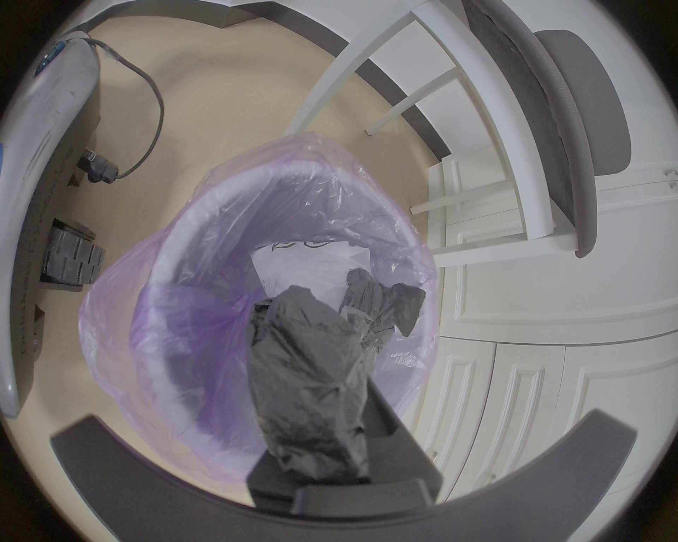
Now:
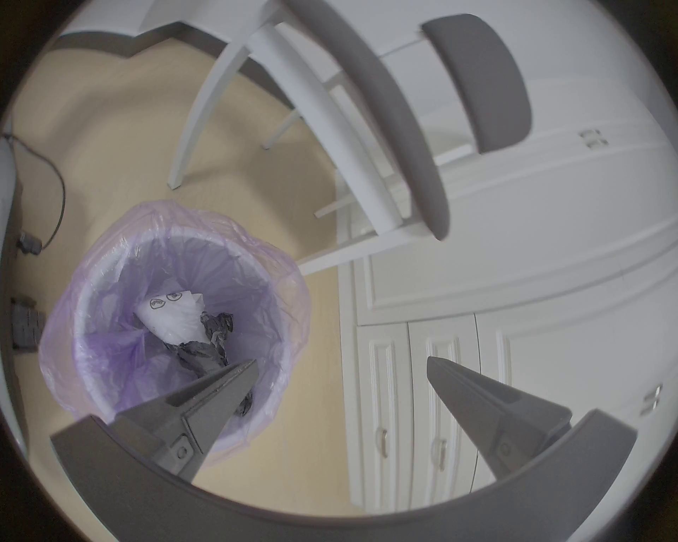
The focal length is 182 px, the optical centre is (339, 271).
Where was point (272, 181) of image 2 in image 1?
[375, 168]
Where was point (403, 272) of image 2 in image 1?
[500, 288]
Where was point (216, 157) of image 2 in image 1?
[325, 132]
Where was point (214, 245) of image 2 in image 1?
[376, 202]
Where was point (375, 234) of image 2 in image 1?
[523, 238]
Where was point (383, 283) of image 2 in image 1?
[476, 295]
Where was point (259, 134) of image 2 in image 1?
[363, 120]
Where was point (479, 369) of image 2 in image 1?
[555, 407]
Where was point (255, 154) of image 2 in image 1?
[360, 138]
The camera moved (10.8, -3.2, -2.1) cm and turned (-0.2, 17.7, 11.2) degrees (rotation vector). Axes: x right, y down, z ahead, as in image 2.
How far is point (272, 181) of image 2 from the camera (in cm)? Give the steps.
Same point in image 1: (375, 168)
Lens distortion: too large to triangulate
Depth: about 55.2 cm
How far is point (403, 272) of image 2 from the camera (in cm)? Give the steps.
Same point in image 1: (500, 288)
Lens distortion: too large to triangulate
Depth: about 54.2 cm
